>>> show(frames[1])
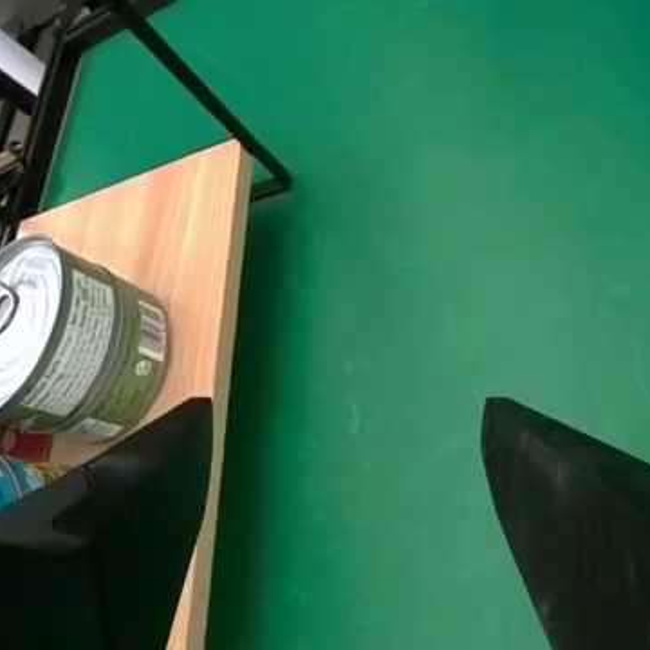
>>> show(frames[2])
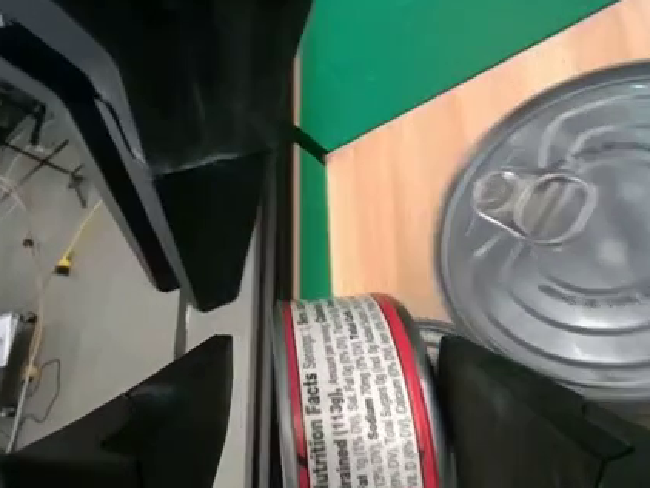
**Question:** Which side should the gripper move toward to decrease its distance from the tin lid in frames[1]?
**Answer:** left

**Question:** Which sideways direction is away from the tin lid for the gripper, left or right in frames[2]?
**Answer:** left

